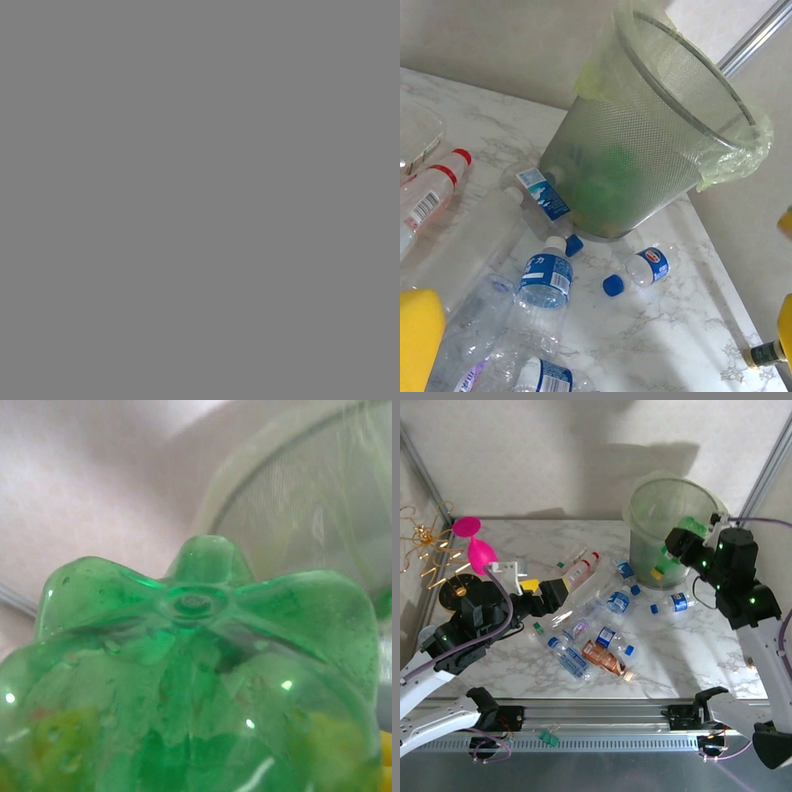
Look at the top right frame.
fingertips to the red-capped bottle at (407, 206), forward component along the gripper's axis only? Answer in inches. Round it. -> 10
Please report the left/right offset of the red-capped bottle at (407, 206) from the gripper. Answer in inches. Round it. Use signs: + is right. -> -9
